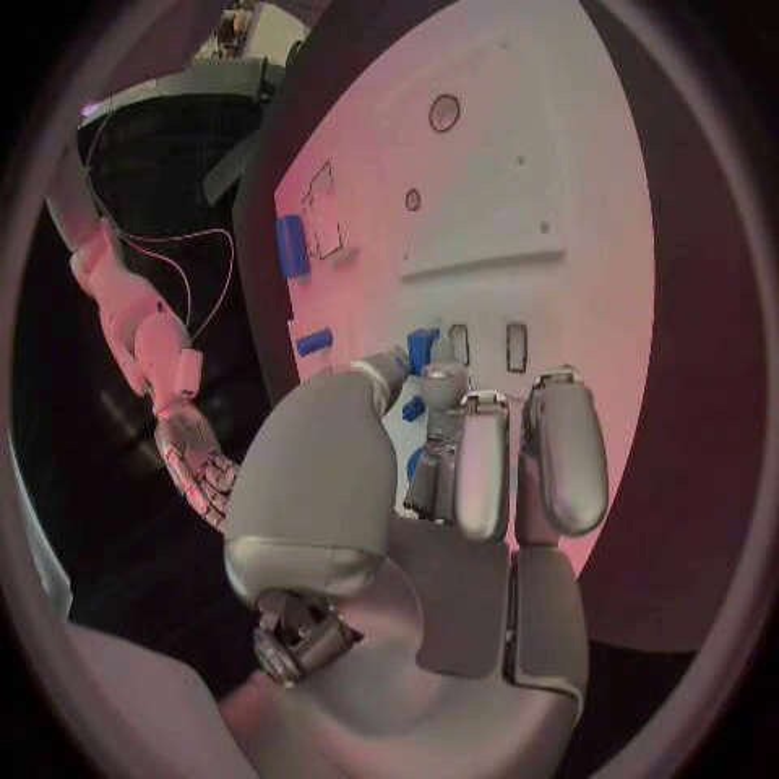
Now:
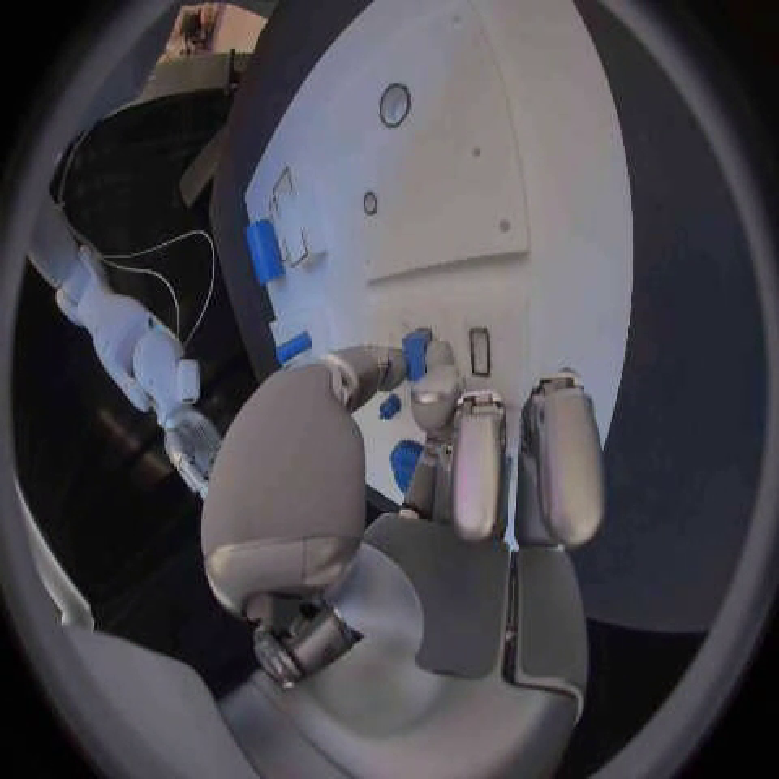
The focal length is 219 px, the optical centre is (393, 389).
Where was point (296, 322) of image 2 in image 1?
[317, 319]
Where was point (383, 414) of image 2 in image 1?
[406, 416]
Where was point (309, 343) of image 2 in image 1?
[330, 339]
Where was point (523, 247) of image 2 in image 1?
[561, 248]
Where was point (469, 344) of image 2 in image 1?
[505, 340]
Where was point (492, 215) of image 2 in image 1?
[533, 217]
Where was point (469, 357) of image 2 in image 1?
[505, 353]
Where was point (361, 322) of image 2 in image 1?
[390, 319]
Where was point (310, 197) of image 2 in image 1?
[349, 192]
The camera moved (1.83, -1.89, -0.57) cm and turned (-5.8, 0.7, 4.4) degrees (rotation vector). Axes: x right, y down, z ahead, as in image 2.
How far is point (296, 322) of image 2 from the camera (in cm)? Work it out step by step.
Same point in image 1: (317, 319)
Lens distortion: too large to triangulate
Depth ≈ 25.1 cm
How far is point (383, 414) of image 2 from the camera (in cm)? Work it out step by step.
Same point in image 1: (406, 416)
Lens distortion: small
Without the rotation = (406, 416) rotated by (5.8, -0.7, -4.4) degrees = (404, 393)
Disparity in x = 404 − 383 = 21 px
Pixels from centre = 404 − 393 = 11 px
Depth = (focal length × move right − pixels from centre × move ahead) / disparity = (219 × 1.83 − 11 × (-0.57)) / 21 = (400.77 − (-6.27)) / 21 = 407.04 / 21 = 19.4 cm
